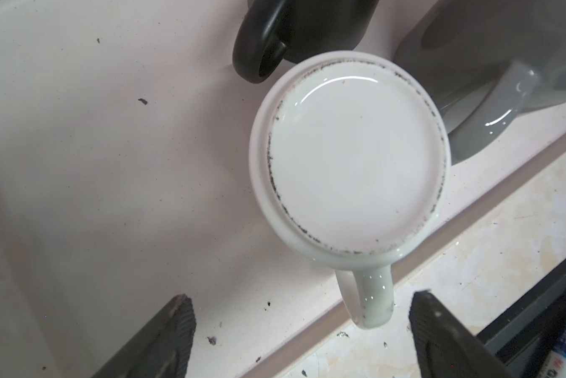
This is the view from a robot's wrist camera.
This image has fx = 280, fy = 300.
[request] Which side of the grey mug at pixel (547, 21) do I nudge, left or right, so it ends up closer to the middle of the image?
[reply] Right.
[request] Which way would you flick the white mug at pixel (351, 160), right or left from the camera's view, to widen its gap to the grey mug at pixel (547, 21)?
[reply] Left.
